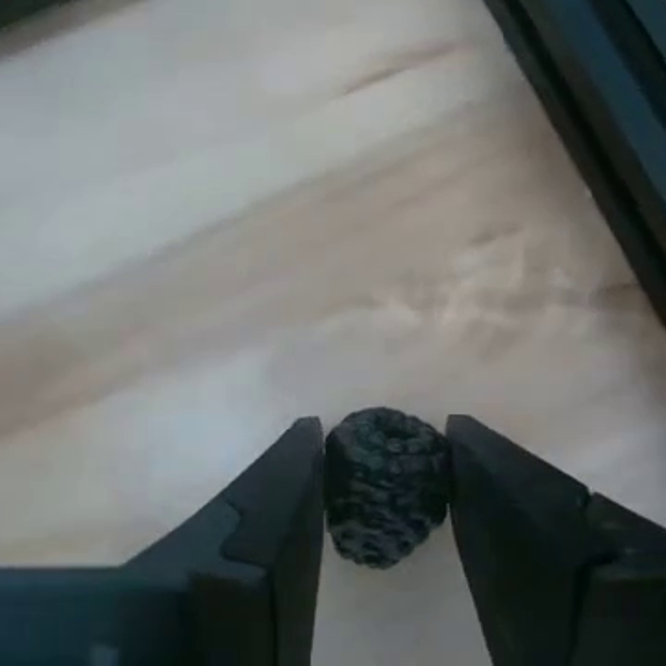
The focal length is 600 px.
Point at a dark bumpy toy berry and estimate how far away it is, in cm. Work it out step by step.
Pixel: (383, 485)
Edge pixels: (386, 569), (390, 410)
Size in the image = √((390 - 386)² + (569 - 410)²) = 159 px
True size ≈ 2.7 cm
Distance = focal length · true size / size in the image = 600 · 2.7 / 159 = 10.2 cm
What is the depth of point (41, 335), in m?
0.124
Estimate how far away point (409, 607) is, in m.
0.106
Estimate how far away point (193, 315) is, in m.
0.121
